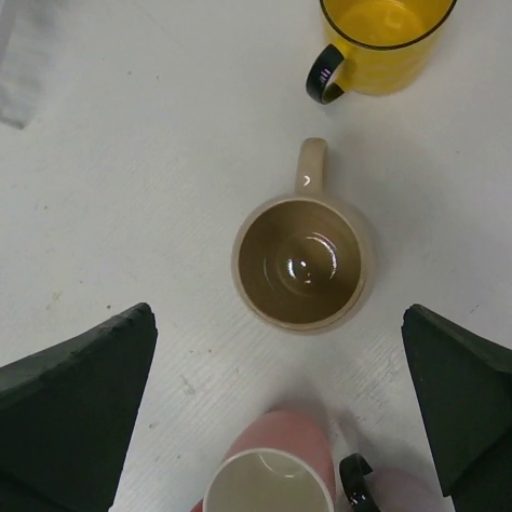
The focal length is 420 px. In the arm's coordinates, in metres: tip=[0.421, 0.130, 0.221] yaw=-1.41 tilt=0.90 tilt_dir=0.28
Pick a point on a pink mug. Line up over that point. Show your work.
Pink mug: at (265, 475)
Where the gripper would land: (316, 285)
Offset right in the picture ≈ -0.040 m
Offset up in the picture ≈ -0.157 m
Picture right, in the arm's axes = (cos(yaw), sin(yaw)) = (cos(-1.41), sin(-1.41)) = (0.160, -0.987)
Picture up, in the arm's axes = (-sin(yaw), cos(yaw)) = (0.987, 0.160)
Move = offset right * picture right + offset up * picture up = -0.040 * (0.160, -0.987) + (-0.157) * (0.987, 0.160) = (-0.161, 0.014) m
New position = tip + move = (0.421, 0.130) + (-0.161, 0.014) = (0.260, 0.144) m
Length of the move = sqrt((-0.161)^2 + 0.014^2) = 0.162 m
Already lined up (within 0.02 m)? 0.162 >= 0.02, so no
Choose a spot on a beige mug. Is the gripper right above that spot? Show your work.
Beige mug: at (305, 264)
Where the gripper would land: (316, 285)
Offset right in the picture ≈ -0.008 m
Offset up in the picture ≈ 0.018 m
Picture right, in the arm's axes = (cos(yaw), sin(yaw)) = (cos(-1.41), sin(-1.41)) = (0.160, -0.987)
Picture up, in the arm's axes = (-sin(yaw), cos(yaw)) = (0.987, 0.160)
Move = offset right * picture right + offset up * picture up = -0.008 * (0.160, -0.987) + 0.018 * (0.987, 0.160) = (0.016, 0.011) m
New position = tip + move = (0.421, 0.130) + (0.016, 0.011) = (0.437, 0.141) m
Length of the move = sqrt(0.016^2 + 0.011^2) = 0.019 m
Lined up (within 0.02 m)? 0.019 < 0.02, so yes
